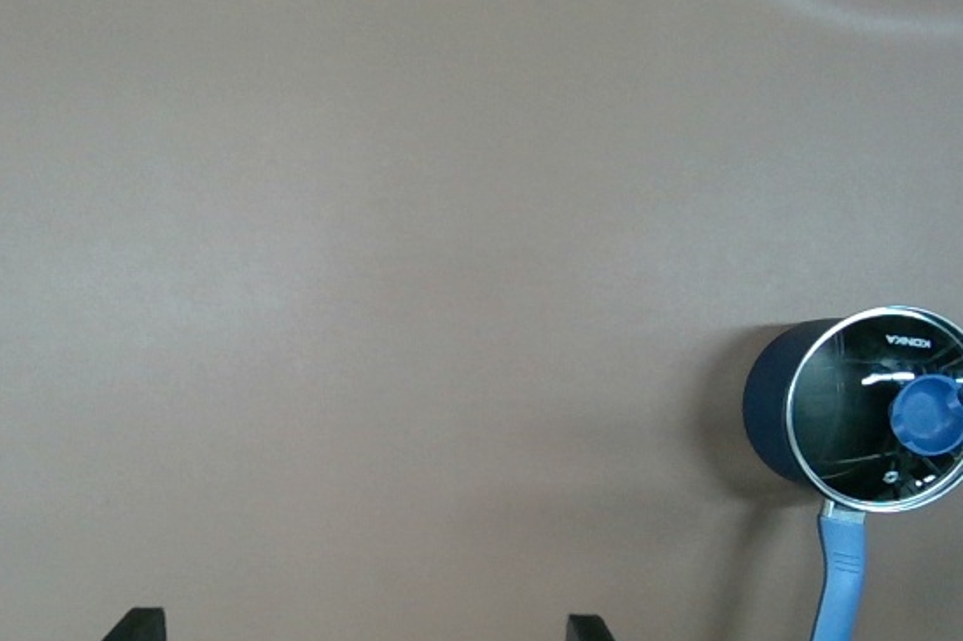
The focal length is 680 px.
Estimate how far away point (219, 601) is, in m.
0.654
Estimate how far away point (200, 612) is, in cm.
65.5
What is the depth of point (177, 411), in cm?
64.1
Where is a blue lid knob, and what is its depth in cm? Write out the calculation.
Position in the image: (925, 414)
Edges: (926, 376), (926, 454)
Apparent size = 454 − 376 = 78 px
True size ≈ 6.0 cm
Distance = focal length × true size ÷ apparent size = 680 × 6.0 ÷ 78 = 52.3 cm
